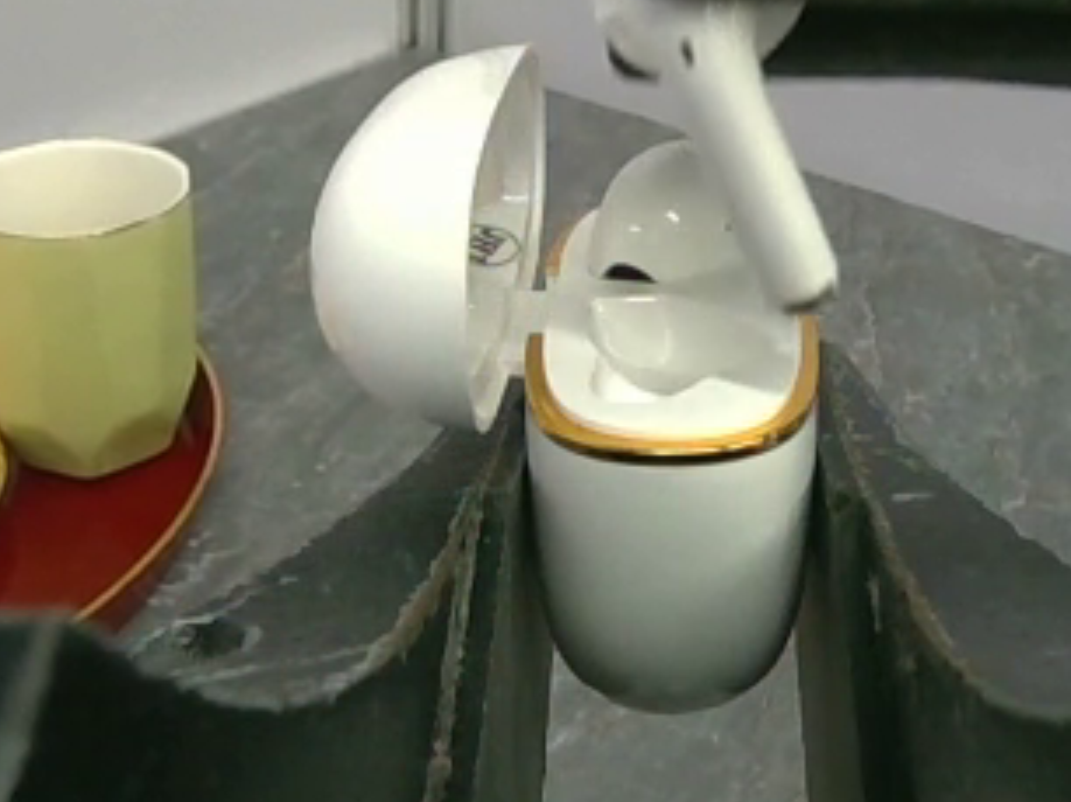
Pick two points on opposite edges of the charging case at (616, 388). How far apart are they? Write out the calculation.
Actual size ≈ 5.2 cm
Opposite edges: (395, 93), (790, 620)
Size in the image = √((790 - 395)² + (620 - 93)²) = 659 px
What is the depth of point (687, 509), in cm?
9.7
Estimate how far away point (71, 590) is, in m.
0.466
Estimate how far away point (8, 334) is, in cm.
47.9
